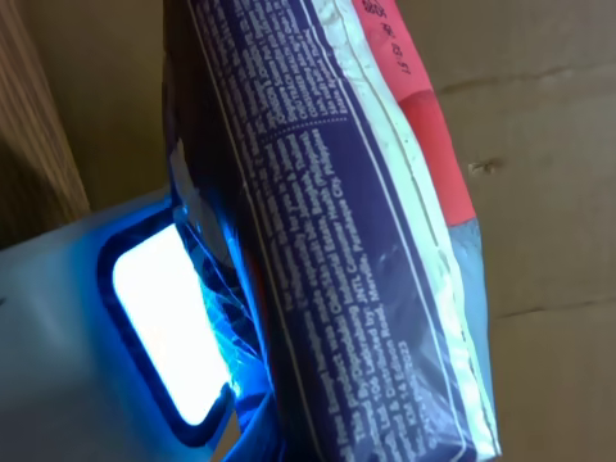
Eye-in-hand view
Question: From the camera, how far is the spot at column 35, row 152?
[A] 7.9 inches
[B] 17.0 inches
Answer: [A] 7.9 inches

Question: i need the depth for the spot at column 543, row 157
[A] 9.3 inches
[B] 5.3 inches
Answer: [A] 9.3 inches

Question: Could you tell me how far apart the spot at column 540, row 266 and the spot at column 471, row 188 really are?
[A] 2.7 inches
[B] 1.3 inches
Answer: [A] 2.7 inches

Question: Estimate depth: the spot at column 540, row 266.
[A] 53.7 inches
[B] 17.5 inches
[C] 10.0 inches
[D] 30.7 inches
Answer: [C] 10.0 inches

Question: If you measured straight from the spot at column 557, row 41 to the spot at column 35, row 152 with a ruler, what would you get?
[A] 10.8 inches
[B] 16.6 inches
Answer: [A] 10.8 inches

